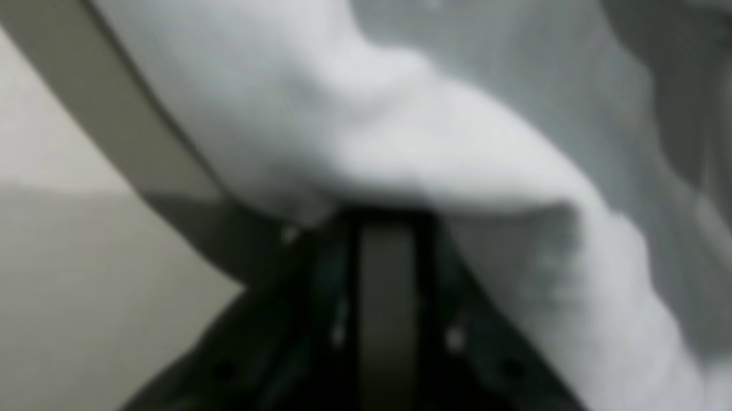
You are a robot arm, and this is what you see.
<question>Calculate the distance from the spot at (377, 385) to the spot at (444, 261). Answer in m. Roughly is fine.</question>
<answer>0.02</answer>
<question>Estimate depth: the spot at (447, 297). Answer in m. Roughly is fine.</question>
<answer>0.10</answer>
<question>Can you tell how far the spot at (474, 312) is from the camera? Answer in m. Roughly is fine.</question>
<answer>0.09</answer>
